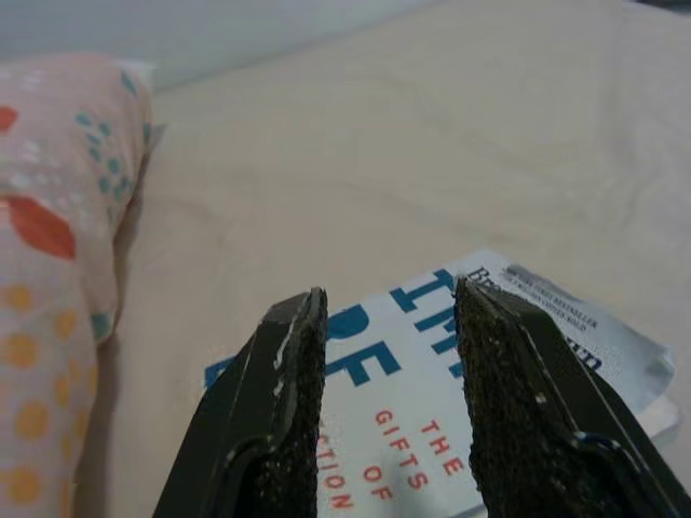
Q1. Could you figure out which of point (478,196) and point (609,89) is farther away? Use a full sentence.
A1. In terms of distance to the camera, between point (478,196) and point (609,89) the larger belongs to point (609,89).

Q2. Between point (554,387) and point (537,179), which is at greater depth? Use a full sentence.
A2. Of the two, point (554,387) and point (537,179), the farther is point (537,179).

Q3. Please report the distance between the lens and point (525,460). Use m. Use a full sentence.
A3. The camera is separated from point (525,460) by 0.069 metres.

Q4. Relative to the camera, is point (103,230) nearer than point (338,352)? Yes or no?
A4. no

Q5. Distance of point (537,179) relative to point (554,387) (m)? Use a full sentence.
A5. Measured point to point, point (554,387) and point (537,179) are 0.309 metres apart.

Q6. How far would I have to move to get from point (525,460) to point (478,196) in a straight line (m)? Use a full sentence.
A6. The vector from point (525,460) to point (478,196) has a length of 0.289 metres.

